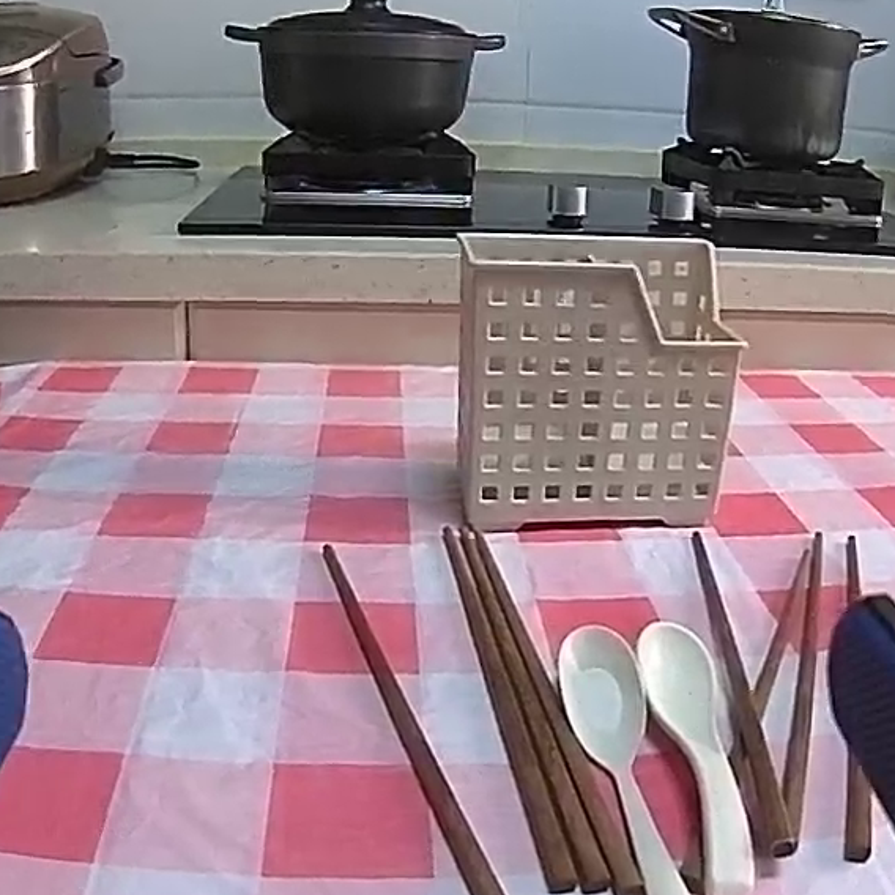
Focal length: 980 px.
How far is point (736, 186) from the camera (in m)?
0.99
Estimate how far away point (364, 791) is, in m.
0.32
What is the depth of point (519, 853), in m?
0.29
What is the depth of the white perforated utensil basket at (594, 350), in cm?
52.4
